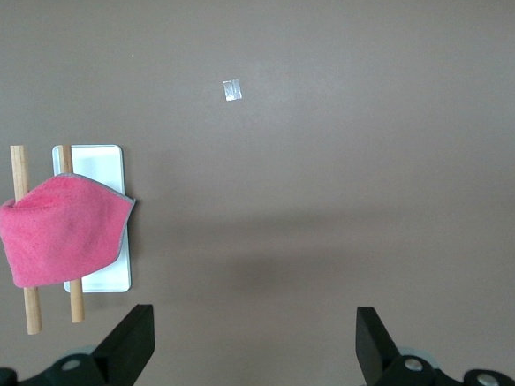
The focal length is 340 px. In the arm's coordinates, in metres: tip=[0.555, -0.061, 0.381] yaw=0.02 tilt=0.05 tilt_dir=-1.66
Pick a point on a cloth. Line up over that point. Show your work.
Cloth: pixel (62, 231)
Where the gripper would land: (273, 188)
Gap right in the image ≈ -0.263 m
Gap up in the image ≈ -0.030 m
Image right, in the arm's axes = (cos(yaw), sin(yaw)) = (cos(0.02), sin(0.02)) = (1.000, 0.020)
Image up, in the arm's axes = (-sin(yaw), cos(yaw)) = (-0.020, 1.000)
Move = gap right × image right + gap up × image up = -0.263 × (1.000, 0.020) + (-0.030) × (-0.020, 1.000) = (-0.262, -0.035) m
Target = tip + move = (0.555, -0.061) + (-0.262, -0.035) = (0.293, -0.096) m
Distance to move = √((-0.262)² + (-0.035)²) = 0.264 m
Already lined up (within 0.02 m)? 0.264 ≥ 0.02, so no
